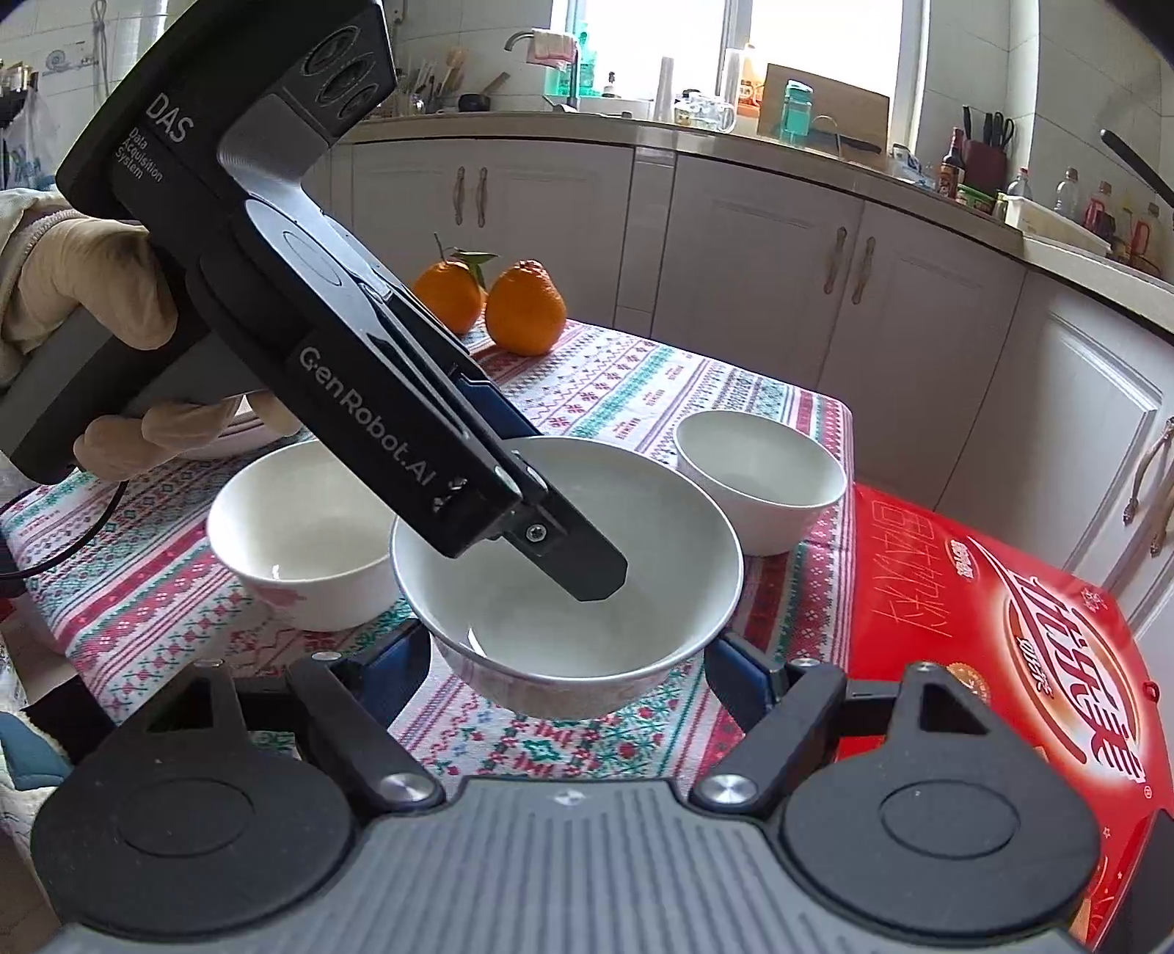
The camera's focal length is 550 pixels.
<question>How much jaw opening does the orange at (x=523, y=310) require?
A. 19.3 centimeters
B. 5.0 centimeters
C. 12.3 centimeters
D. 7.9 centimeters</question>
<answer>D.</answer>
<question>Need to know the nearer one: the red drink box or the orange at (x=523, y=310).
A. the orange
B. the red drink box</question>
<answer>B.</answer>
